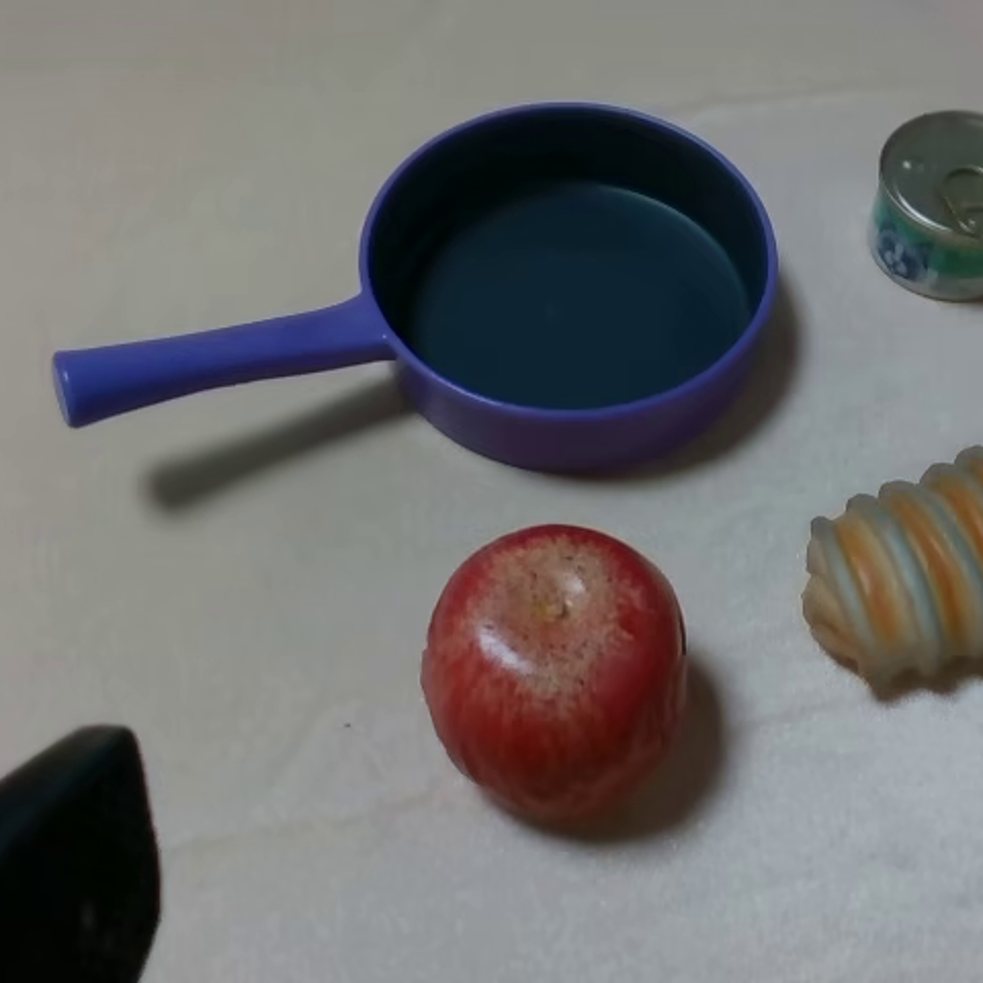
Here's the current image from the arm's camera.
the red apple less than 0.4 metres from the end effector fingertips yep
